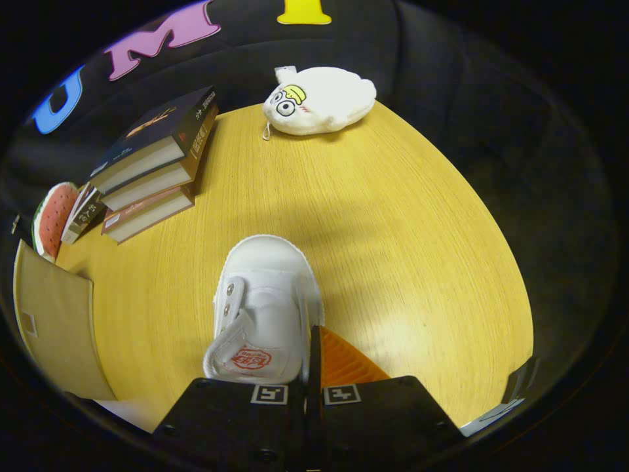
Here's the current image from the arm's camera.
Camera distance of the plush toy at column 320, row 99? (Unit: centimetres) roughly 25.0 centimetres
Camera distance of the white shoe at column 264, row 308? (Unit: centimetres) roughly 14.8 centimetres
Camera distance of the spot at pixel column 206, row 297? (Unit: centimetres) roughly 19.4 centimetres
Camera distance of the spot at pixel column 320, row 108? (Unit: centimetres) roughly 25.6 centimetres
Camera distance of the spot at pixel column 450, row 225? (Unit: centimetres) roughly 21.0 centimetres
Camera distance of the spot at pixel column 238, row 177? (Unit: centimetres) roughly 28.4 centimetres
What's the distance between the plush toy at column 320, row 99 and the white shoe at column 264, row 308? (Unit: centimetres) roughly 30.7 centimetres
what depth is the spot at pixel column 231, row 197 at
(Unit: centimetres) roughly 26.4 centimetres
